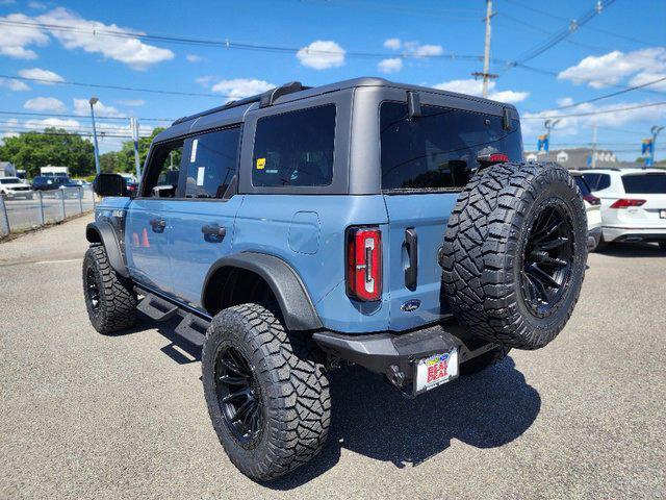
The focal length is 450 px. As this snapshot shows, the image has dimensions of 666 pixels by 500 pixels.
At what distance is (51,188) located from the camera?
134ft

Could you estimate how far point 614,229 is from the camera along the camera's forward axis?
8812mm

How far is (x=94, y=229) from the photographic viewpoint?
4.63m

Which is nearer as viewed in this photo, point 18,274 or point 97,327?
point 97,327

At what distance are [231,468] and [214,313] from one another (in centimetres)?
98

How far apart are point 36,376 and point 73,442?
127cm

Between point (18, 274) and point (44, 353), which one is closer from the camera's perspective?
point (44, 353)

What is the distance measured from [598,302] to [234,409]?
16.9ft

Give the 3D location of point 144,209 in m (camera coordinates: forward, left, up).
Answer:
(3.83, 1.62, 0.34)

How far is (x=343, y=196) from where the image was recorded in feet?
7.04

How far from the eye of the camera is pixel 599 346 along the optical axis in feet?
14.3

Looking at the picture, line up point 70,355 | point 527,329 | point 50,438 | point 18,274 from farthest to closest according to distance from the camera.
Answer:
point 18,274, point 70,355, point 50,438, point 527,329

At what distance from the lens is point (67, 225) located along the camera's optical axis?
49.0ft

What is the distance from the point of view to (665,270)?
25.3 ft

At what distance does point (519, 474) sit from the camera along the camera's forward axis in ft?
8.14

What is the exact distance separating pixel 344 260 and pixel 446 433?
1569 millimetres

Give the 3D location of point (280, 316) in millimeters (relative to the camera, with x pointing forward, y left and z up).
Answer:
(2625, 308, -388)

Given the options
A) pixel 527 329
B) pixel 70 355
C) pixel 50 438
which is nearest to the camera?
pixel 527 329

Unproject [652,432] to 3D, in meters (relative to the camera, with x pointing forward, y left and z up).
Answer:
(2.86, -2.04, -1.17)

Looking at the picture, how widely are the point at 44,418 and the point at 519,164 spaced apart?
11.3 ft

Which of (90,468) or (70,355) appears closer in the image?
(90,468)

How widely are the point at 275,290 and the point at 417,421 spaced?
60.2 inches

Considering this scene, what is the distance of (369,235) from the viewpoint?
6.74 ft
